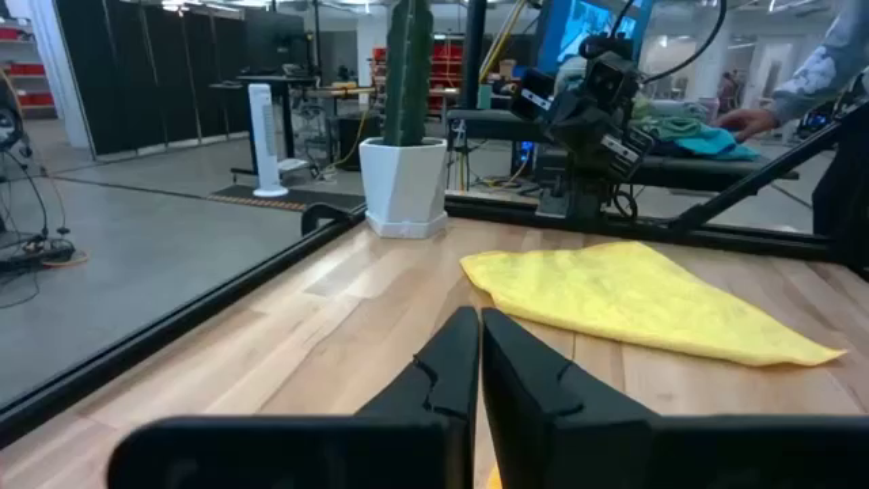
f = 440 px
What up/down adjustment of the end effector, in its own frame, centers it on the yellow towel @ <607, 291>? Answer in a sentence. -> The up/down offset of the yellow towel @ <607, 291> from the tool axis, in the tool frame, is 159 millimeters down.
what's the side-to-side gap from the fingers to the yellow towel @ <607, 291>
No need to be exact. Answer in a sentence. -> With respect to the gripper tips, the lateral displacement of the yellow towel @ <607, 291> is 180 millimeters to the right.
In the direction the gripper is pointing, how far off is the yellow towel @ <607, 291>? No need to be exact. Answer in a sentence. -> Ignoring sideways offset, the yellow towel @ <607, 291> is ahead of the fingertips along the gripper's pointing direction by 353 millimeters.
